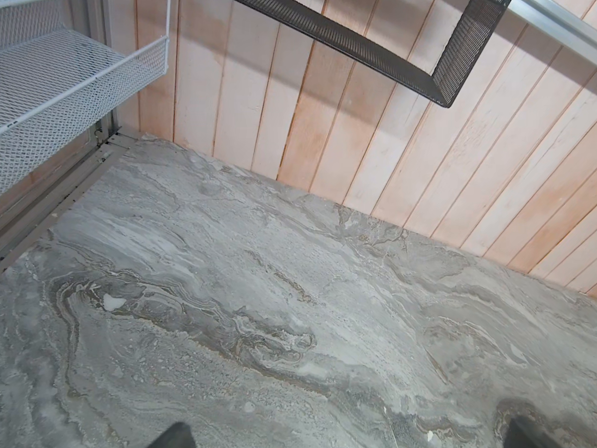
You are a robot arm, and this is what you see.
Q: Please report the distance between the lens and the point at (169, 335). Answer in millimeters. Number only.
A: 356
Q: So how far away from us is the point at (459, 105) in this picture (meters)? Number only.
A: 0.51
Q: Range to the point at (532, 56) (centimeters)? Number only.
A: 45
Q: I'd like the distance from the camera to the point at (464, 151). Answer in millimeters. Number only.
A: 547
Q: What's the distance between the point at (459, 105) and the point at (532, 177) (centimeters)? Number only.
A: 21
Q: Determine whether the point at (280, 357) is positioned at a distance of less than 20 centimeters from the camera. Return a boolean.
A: false
